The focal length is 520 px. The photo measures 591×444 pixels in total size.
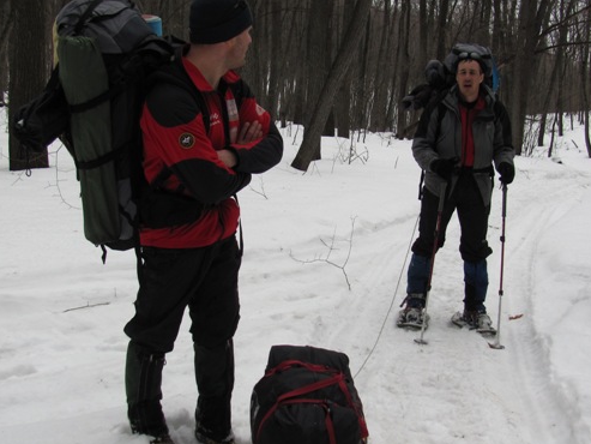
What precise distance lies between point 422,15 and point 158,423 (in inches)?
793

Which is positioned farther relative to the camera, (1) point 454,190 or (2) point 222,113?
(1) point 454,190

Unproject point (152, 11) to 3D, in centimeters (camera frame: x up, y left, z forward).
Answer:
(448, 303, 1124)

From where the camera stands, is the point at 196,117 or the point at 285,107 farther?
the point at 285,107

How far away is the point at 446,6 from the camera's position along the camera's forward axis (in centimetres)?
1898

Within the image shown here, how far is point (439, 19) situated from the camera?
19447 millimetres

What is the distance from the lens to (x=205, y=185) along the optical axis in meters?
2.14

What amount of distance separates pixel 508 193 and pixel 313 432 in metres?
9.28

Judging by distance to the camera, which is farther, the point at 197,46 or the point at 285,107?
the point at 285,107

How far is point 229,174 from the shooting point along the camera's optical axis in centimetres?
219

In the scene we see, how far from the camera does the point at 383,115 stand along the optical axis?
105 ft

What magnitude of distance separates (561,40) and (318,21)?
14186 mm

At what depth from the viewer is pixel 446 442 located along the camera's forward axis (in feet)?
9.62

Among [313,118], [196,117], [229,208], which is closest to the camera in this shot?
[196,117]

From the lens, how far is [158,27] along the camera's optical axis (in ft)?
8.39

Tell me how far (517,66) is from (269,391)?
1530 centimetres

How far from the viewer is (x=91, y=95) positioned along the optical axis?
6.77 ft

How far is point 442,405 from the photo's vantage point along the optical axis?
3303 mm

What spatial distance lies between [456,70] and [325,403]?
3.11m

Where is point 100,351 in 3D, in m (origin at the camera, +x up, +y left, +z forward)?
(-0.91, 1.38, 3.72)

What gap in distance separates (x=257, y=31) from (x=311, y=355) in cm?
1604

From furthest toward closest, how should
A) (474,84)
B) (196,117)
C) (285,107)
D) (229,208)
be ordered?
(285,107) → (474,84) → (229,208) → (196,117)

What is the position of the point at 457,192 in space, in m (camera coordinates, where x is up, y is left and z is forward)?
(0.25, -1.38, 4.35)
